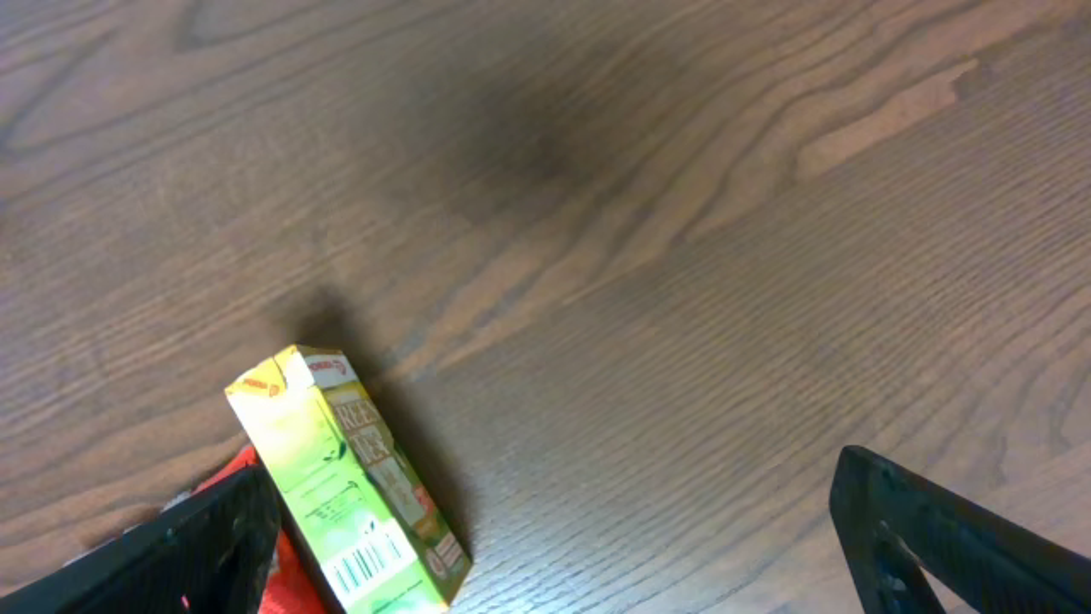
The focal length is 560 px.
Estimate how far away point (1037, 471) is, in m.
0.270
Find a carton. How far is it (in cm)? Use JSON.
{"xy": [392, 560], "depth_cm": 22.8}
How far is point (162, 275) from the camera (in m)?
0.314
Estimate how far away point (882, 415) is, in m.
0.279
